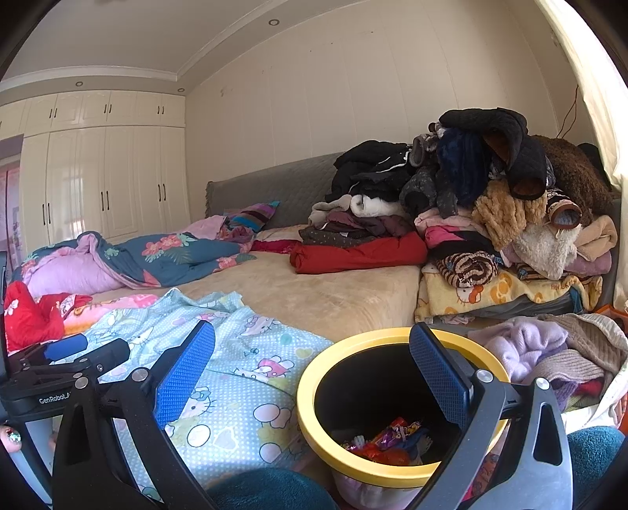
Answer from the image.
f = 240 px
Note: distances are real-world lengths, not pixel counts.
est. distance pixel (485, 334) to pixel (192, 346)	0.78 m.
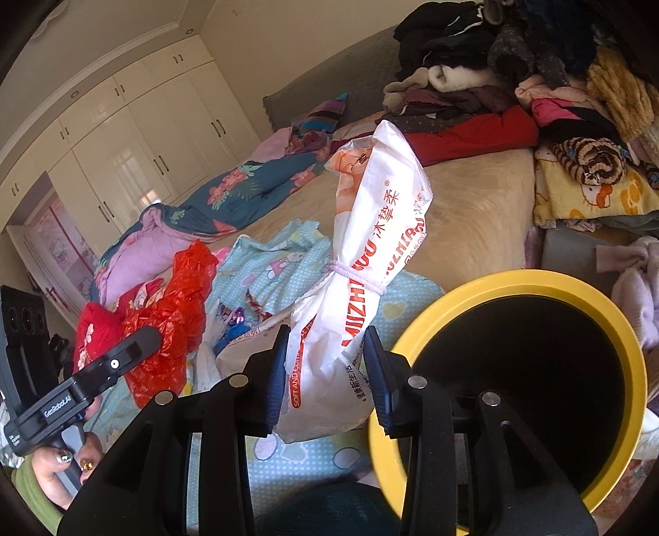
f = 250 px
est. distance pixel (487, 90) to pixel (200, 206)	1.21 m.
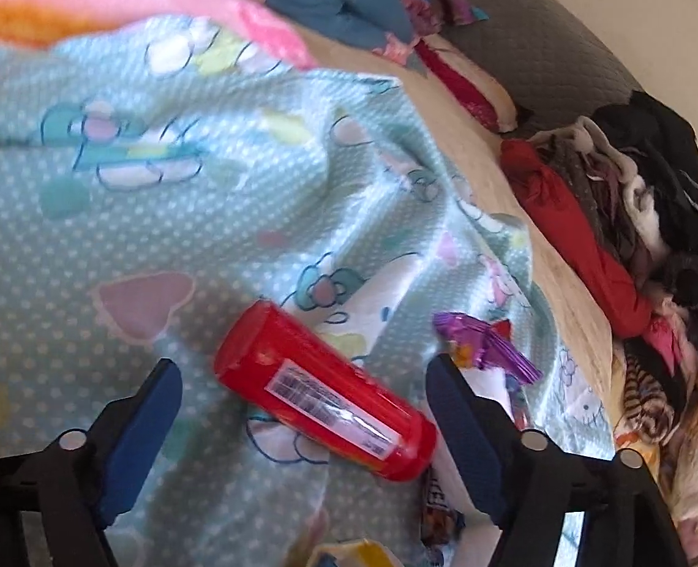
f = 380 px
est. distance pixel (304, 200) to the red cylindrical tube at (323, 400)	0.12 m.
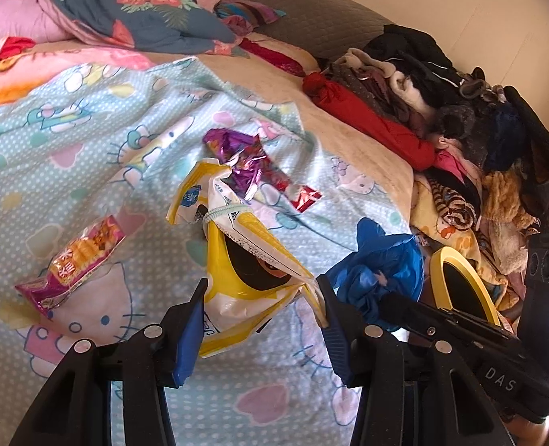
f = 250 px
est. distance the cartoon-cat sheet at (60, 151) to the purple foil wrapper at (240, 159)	0.19 m.
